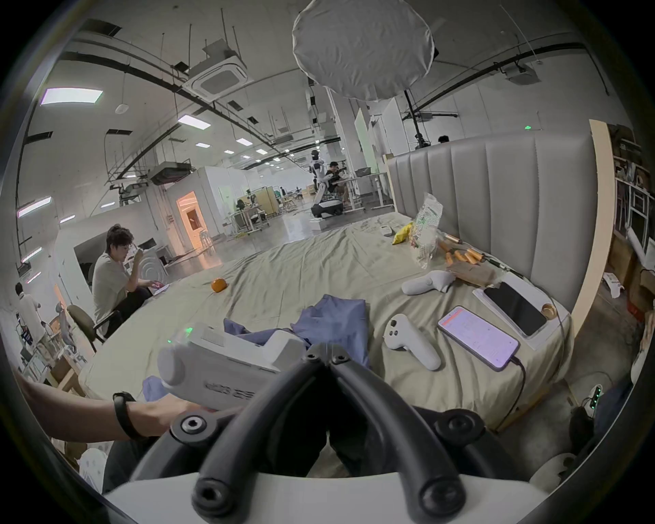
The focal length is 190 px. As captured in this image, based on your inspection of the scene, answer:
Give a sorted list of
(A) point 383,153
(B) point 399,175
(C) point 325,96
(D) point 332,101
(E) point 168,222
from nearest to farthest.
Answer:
(B) point 399,175, (A) point 383,153, (D) point 332,101, (C) point 325,96, (E) point 168,222

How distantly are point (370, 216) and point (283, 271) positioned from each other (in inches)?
113.88

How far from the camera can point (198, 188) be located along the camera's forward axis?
5.864 metres

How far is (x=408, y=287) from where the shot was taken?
0.450m

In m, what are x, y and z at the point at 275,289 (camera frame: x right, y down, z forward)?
(-0.187, 0.097, 0.668)

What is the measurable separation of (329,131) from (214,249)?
5.697 m

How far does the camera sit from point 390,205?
373.4 cm

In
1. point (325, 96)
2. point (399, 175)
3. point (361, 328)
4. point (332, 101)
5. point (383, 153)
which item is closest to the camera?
point (361, 328)

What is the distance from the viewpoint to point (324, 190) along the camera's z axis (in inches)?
162.14

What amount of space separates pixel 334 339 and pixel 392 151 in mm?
3417

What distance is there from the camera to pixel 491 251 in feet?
1.452

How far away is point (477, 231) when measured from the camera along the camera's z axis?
48.5 cm

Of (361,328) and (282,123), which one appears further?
(282,123)

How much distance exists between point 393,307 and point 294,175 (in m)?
7.150

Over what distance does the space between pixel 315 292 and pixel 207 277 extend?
2.835 ft

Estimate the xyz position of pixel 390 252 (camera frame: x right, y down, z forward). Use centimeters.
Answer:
(23.1, -3.6, 68.5)

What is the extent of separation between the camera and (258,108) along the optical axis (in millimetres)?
5698

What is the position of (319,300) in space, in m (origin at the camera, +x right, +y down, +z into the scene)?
(-0.025, 0.107, 0.540)

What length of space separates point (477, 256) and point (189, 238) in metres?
8.241

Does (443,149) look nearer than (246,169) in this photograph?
Yes

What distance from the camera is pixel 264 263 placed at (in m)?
0.957

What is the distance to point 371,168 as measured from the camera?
3659 mm

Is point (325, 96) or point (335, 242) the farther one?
point (325, 96)
